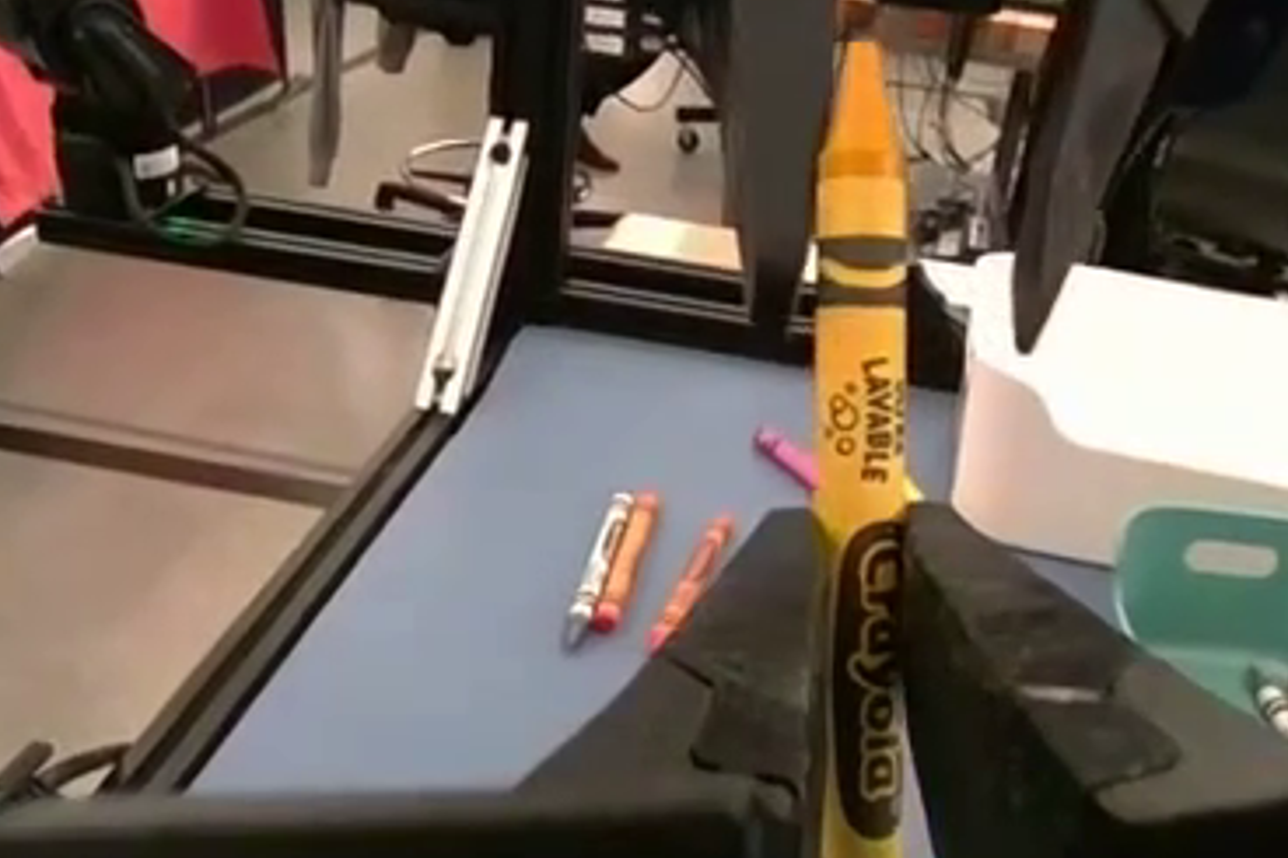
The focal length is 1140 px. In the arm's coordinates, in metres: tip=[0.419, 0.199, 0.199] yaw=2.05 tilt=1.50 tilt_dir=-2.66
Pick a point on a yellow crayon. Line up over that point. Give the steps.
Yellow crayon: at (848, 362)
Spot straight below the gripper: (850, 580)
Gap right in the image ≈ -0.004 m
Gap up in the image ≈ 0.000 m
Image right, in the arm's axes = (cos(yaw), sin(yaw)) = (cos(2.05), sin(2.05)) = (-0.461, 0.887)
Image up, in the arm's axes = (-sin(yaw), cos(yaw)) = (-0.887, -0.461)
Move = gap right · image right + gap up · image up = -0.004 · (-0.461, 0.887) + 0.000 · (-0.887, -0.461) = (0.002, -0.004) m
New position = tip + move = (0.419, 0.199) + (0.002, -0.004) = (0.421, 0.195) m
Distance to move = √(0.002² + (-0.004)²) = 0.004 m
Lined up to begin with (within 0.02 m)? 0.004 < 0.02, so yes
